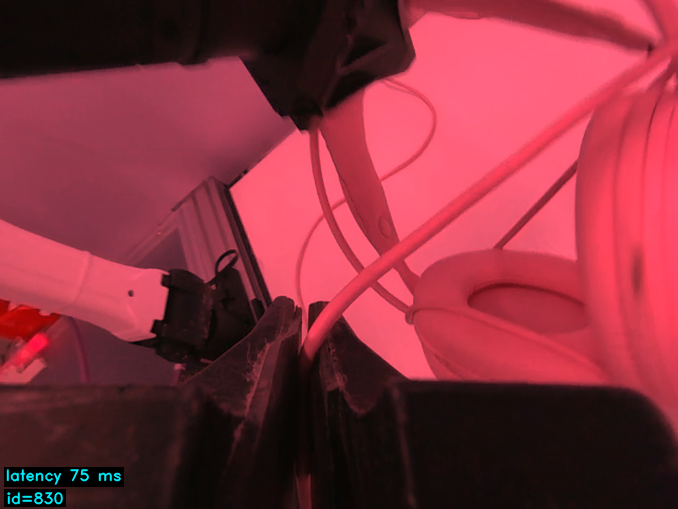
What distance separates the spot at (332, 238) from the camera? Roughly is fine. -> 22 inches
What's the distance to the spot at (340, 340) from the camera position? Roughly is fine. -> 4 inches
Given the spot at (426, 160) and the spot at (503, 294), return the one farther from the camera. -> the spot at (426, 160)
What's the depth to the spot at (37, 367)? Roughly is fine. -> 30 inches
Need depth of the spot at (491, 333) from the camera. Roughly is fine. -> 8 inches
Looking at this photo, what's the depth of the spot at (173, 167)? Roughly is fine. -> 27 inches
